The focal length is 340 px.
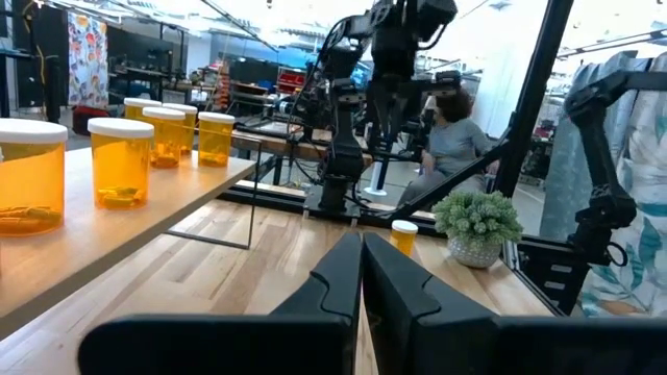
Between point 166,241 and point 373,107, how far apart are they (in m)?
0.394

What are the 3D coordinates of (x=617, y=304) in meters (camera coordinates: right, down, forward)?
(1.655, 0.672, 1.959)

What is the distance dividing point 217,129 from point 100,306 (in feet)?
0.797

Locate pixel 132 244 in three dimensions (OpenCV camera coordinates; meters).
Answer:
(-0.142, 0.038, 0.235)

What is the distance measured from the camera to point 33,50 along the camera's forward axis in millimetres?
3404

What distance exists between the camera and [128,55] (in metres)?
4.704

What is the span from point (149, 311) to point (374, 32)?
49.0cm

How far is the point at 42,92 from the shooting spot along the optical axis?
3542 millimetres

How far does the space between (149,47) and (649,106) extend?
5.490m

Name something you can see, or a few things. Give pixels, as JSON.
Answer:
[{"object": "person", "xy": [449, 135]}]

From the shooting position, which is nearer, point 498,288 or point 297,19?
point 498,288

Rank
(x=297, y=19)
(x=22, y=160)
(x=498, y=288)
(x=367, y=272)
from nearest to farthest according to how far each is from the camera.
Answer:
(x=367, y=272), (x=22, y=160), (x=498, y=288), (x=297, y=19)

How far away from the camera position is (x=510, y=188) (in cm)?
72.6

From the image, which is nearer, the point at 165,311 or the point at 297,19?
the point at 165,311

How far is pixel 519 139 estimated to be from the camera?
700 millimetres

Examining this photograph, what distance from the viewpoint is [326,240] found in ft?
2.109

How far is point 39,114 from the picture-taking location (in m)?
3.552

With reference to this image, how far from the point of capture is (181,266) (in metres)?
0.478
